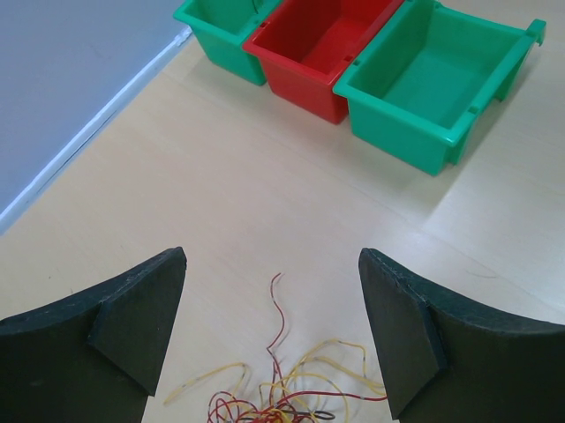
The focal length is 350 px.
Input: If the gripper were to line up with the green bin near [418, 87], would it shift left or right?
Output: Right.
Input: Is the gripper going to be short of the green bin near [418, 87] even after moving 0.14 meters in the direction it points? Answer yes or no.
Output: Yes.
Input: Fingertips to the red bin near [309, 40], what's the distance?
Output: 0.365 meters.
